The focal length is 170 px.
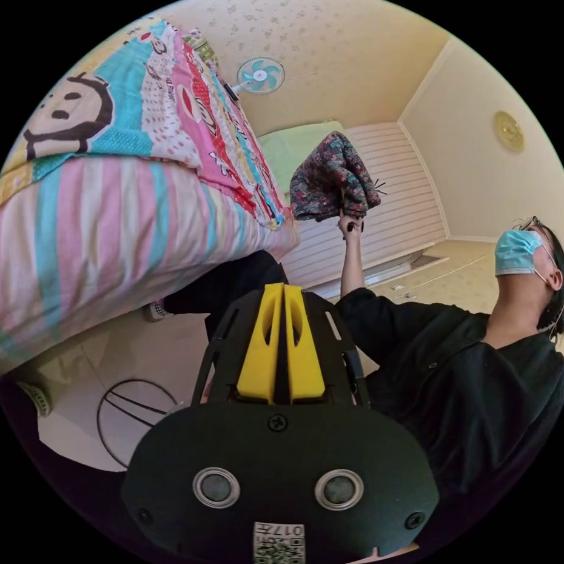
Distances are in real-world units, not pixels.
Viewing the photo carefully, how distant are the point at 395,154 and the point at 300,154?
5.301 ft

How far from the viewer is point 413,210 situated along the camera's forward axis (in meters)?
2.09

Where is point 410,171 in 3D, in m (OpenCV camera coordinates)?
(2.056, -1.826, 1.951)

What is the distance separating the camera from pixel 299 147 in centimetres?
189.9

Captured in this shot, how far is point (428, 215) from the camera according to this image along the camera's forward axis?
6.717 ft

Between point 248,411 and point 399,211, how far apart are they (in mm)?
3017

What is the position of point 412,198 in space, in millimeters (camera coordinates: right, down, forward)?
(2045, -1365, 2059)

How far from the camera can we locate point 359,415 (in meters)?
0.04

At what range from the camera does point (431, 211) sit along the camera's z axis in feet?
6.62

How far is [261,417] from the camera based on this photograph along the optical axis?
0.05 m

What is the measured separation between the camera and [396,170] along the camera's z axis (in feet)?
6.60

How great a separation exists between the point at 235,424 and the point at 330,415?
1.29 inches

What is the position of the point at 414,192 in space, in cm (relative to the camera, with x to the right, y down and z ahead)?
(209.6, -146.4, 202.6)

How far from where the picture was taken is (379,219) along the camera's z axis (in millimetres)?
2268

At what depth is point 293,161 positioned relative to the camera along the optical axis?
196.2 centimetres

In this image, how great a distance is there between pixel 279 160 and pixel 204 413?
256.0 centimetres
